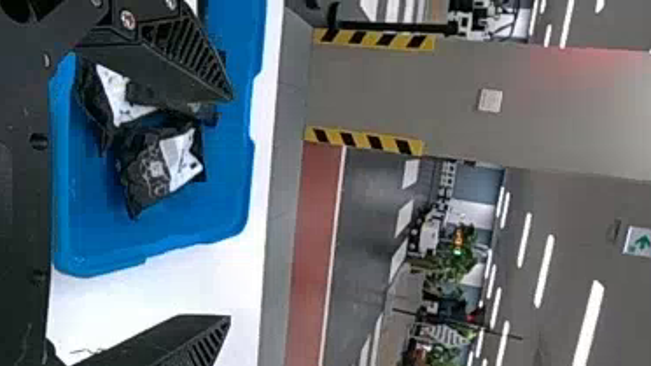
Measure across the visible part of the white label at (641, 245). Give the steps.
Real size ≈ 23.5 cm
Opposite edges: (640, 257), (645, 227)
Size in the image = √((645 - 640)² + (257 - 227)²) = 30 px
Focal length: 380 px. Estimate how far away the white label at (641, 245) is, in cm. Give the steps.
Distance from the camera = focal length · real size / size in the image = 380 · 23.5 / 30 = 297.7 cm
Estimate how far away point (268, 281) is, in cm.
240.8
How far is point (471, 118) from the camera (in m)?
2.27
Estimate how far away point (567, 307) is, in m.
5.09
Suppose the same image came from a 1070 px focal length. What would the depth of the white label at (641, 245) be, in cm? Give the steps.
Distance from the camera = focal length · real size / size in the image = 1070 · 23.5 / 30 = 838.2 cm
